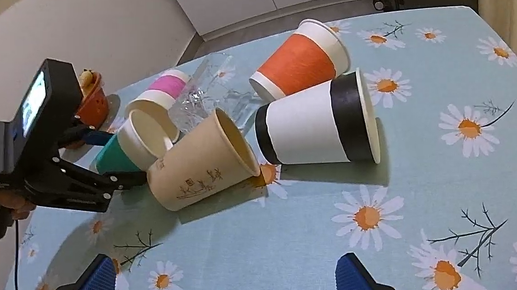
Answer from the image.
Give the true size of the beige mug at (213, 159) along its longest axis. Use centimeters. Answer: About 10 cm
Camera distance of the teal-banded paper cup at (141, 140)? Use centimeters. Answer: About 29 cm
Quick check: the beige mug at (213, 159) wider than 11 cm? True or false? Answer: False
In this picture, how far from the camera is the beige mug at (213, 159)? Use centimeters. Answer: About 22 cm
